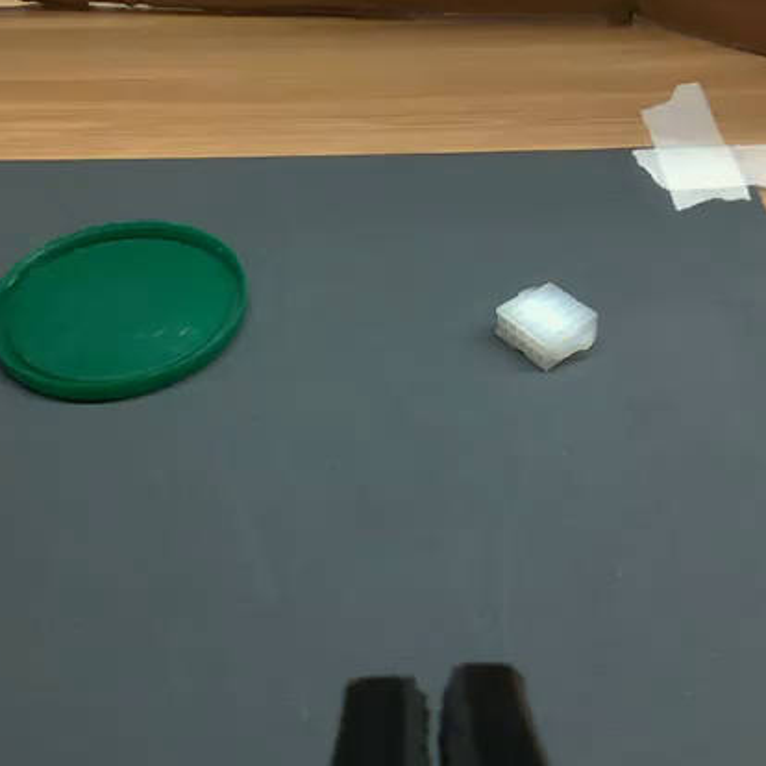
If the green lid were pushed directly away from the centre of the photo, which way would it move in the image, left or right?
Left.
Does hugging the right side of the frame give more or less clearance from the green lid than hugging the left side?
More.
